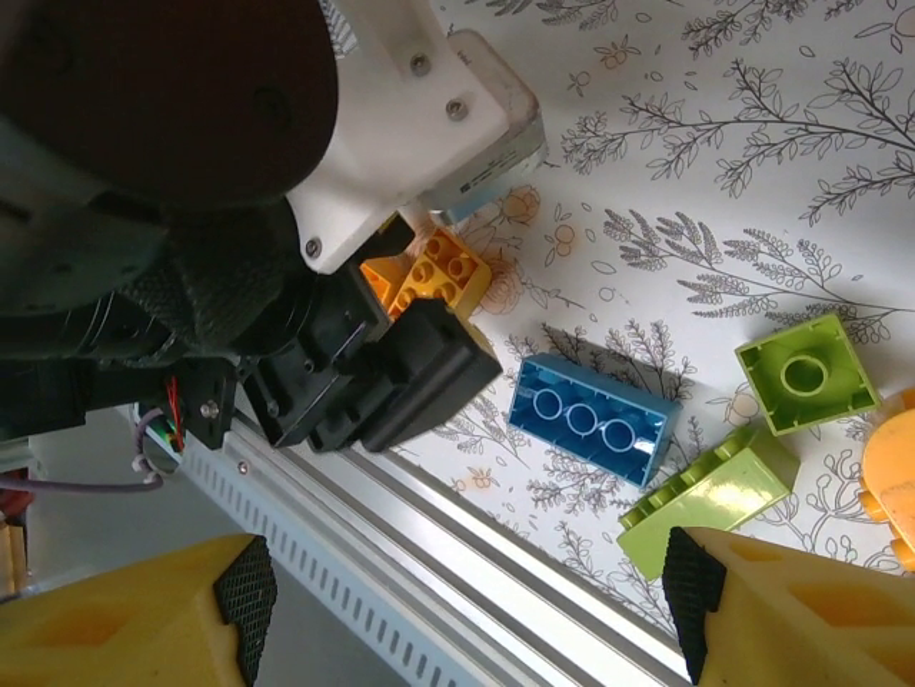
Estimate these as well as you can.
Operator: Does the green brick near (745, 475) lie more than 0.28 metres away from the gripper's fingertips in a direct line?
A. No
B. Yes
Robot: A
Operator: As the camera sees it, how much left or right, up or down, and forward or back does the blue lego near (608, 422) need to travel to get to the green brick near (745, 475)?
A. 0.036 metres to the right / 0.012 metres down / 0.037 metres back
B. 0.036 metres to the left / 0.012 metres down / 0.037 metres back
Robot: A
